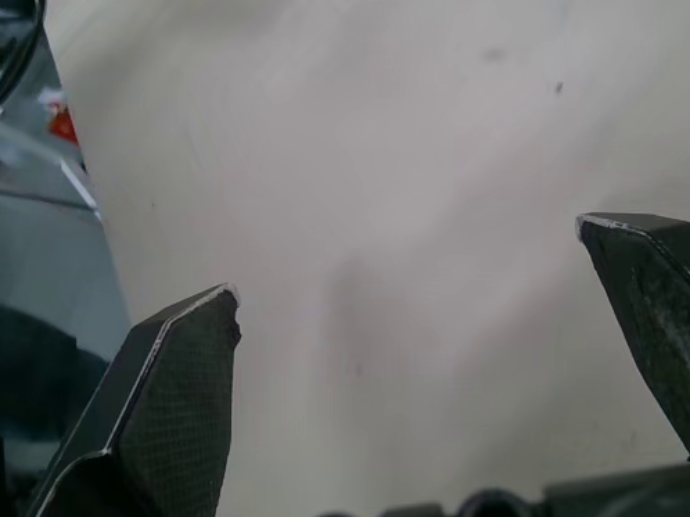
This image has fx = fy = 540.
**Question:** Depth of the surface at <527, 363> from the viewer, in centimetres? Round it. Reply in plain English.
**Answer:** The surface at <527, 363> sits 11 centimetres from the camera.

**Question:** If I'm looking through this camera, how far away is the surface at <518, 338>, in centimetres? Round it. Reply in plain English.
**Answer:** In this image, the depth of the surface at <518, 338> is roughly 11 centimetres.

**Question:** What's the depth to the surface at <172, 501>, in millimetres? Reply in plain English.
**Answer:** Measured from the camera, the surface at <172, 501> is 70 millimetres away.

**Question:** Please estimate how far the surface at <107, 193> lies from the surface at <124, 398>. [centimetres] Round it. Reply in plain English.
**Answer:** Taking depth into account, the surface at <107, 193> and the surface at <124, 398> are 18 centimetres apart.

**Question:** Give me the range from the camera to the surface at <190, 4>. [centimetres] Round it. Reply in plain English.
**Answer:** The distance from the camera to the surface at <190, 4> is 24 centimetres.

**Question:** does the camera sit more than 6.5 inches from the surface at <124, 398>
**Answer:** No.

